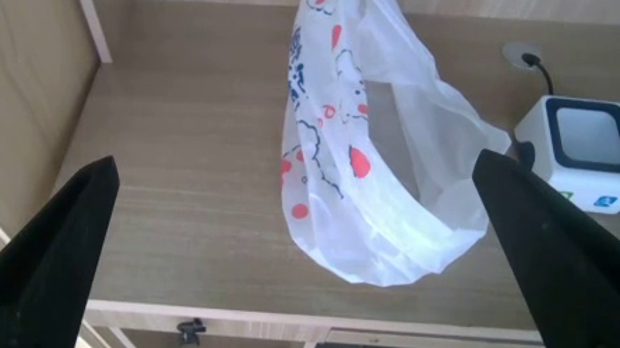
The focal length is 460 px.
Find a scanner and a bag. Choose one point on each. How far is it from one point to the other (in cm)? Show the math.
Scanner: pixel (588, 144), depth ≈ 47.5 cm
Bag: pixel (363, 137), depth ≈ 37.8 cm
Difference in the image plane ≈ 25.7 cm
Depth difference = 47.5 − 37.8 = 9.7 cm
Straight-line distance = √(difference in the image plane² + depth difference²) = √(25.7² + 9.7²) = 27.5 cm
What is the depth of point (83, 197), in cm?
10.6
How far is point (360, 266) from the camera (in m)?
0.42
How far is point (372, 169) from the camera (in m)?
0.38
